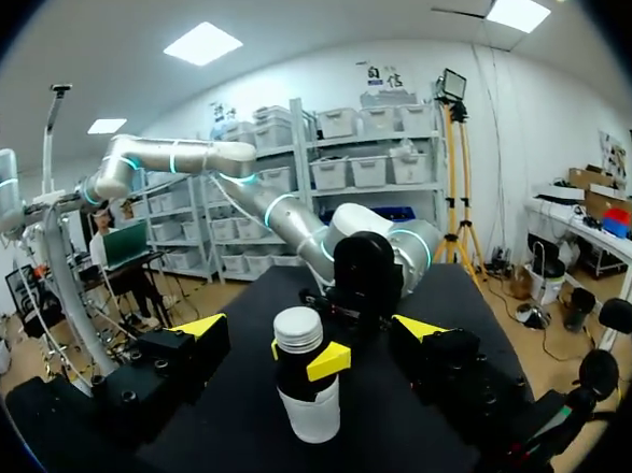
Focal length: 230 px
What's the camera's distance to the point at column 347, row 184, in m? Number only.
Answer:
1.767
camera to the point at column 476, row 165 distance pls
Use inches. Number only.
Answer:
70.5
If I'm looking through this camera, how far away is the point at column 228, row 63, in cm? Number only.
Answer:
197.0
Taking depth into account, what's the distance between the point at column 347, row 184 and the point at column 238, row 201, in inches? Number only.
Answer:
51.9
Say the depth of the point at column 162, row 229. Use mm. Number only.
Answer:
2490
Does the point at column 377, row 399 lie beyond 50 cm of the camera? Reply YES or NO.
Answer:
NO
